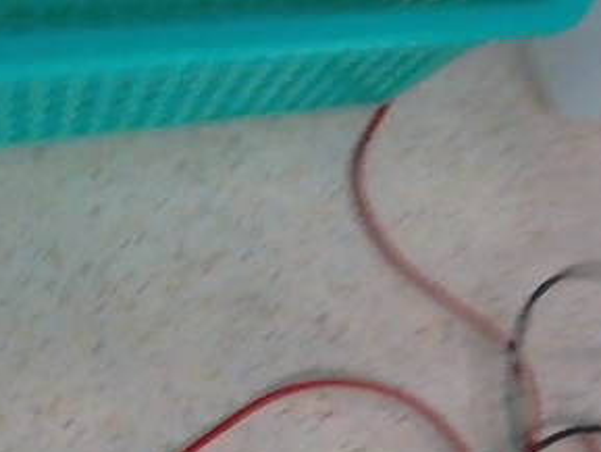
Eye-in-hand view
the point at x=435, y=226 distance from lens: 35.7 centimeters
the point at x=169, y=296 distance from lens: 31.1 centimeters
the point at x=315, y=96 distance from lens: 33.2 centimeters
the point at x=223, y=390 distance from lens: 30.1 centimeters
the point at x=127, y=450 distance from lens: 28.3 centimeters
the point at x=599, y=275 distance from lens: 37.0 centimeters
